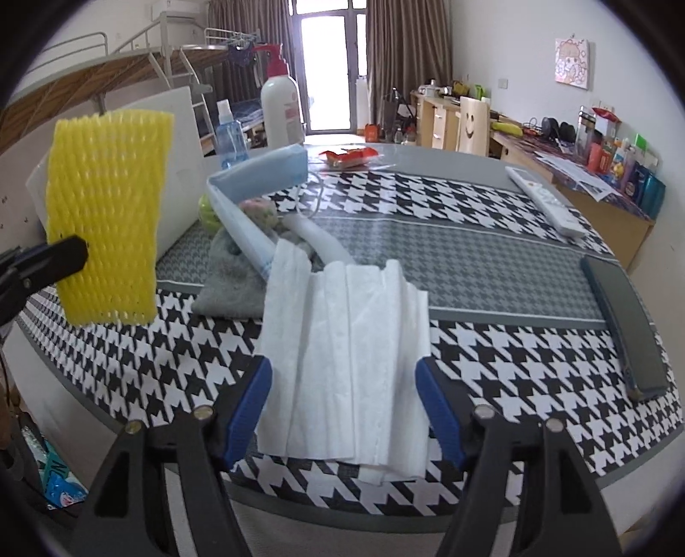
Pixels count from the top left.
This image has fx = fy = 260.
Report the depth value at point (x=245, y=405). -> 3.1 inches.
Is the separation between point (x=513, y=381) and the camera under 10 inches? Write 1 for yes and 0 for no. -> 1
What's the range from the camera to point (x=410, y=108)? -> 96.2 inches.
